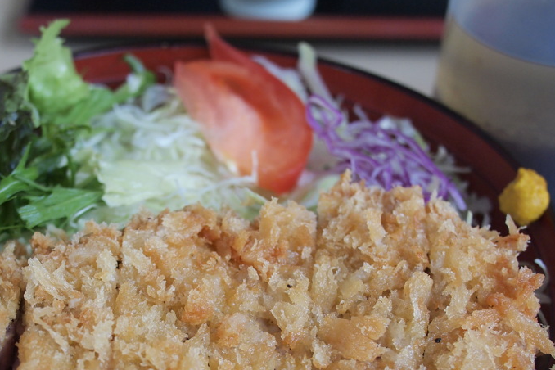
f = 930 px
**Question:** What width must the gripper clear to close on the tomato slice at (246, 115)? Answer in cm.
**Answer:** 3.0 cm

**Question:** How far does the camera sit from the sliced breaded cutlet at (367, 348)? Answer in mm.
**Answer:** 205 mm

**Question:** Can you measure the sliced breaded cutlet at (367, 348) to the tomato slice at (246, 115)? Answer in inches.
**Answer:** 4.5 in

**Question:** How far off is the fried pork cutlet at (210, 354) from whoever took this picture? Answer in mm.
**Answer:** 208 mm

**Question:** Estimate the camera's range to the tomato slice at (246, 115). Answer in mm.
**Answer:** 292 mm

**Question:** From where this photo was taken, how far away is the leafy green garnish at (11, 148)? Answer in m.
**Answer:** 0.264 m

